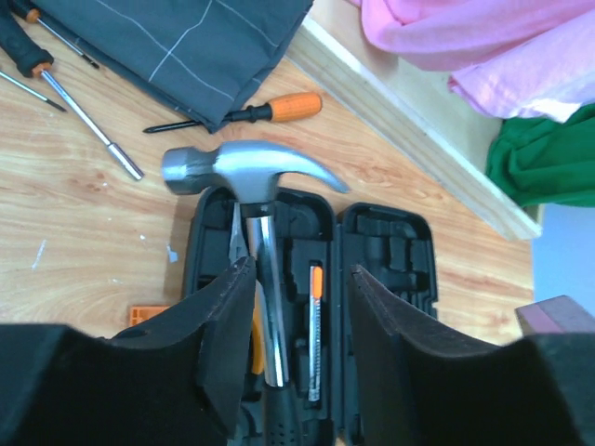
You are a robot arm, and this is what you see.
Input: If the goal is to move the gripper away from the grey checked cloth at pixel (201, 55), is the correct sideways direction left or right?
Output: right
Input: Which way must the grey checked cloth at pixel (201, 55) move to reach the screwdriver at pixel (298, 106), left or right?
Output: right
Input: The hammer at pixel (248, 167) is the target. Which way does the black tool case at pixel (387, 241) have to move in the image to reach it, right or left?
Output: left
